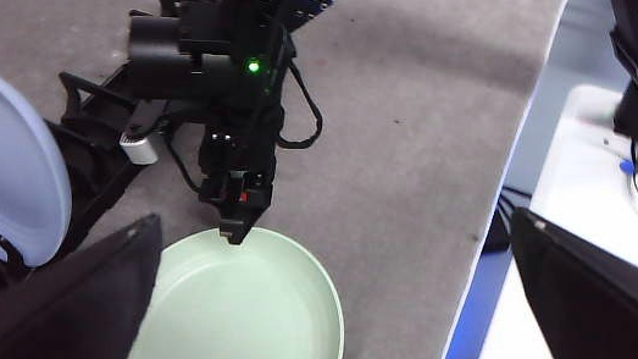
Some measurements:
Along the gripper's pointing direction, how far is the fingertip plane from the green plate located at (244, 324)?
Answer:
The green plate located at (244, 324) is 0.278 m ahead.
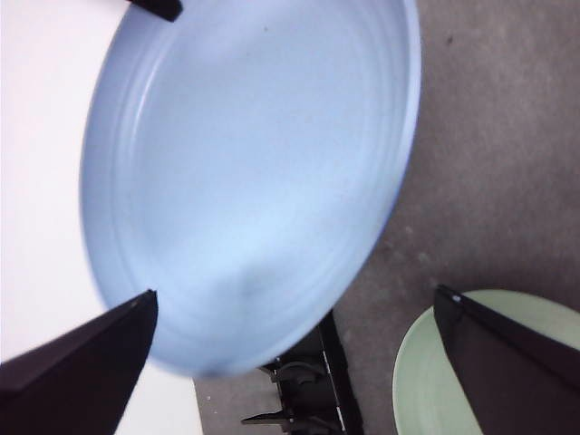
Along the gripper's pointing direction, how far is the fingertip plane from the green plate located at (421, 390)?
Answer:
The green plate located at (421, 390) is 0.159 m ahead.
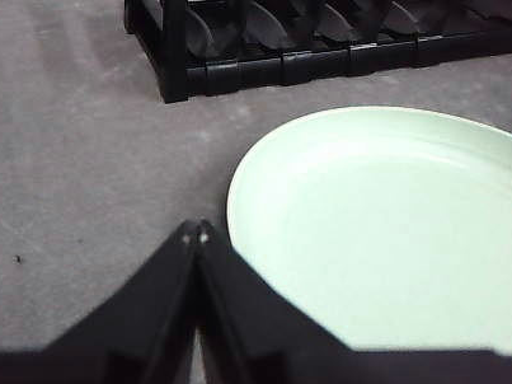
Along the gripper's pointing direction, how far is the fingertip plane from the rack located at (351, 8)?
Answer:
The rack located at (351, 8) is 0.373 m ahead.
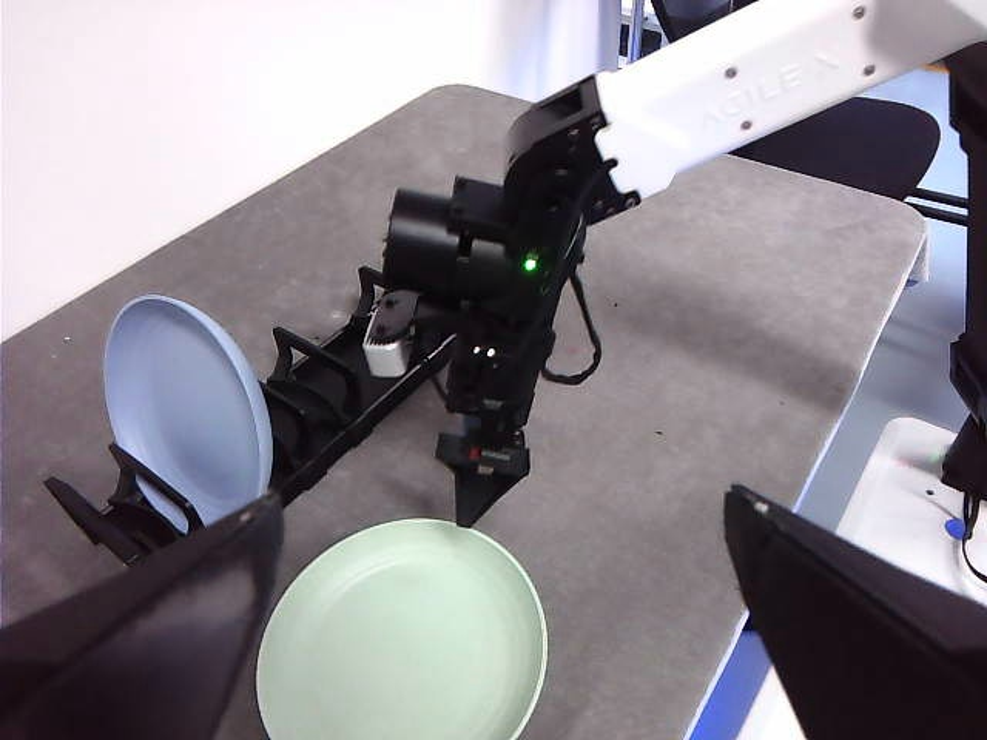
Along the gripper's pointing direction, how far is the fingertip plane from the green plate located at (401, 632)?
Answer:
The green plate located at (401, 632) is 0.302 m ahead.
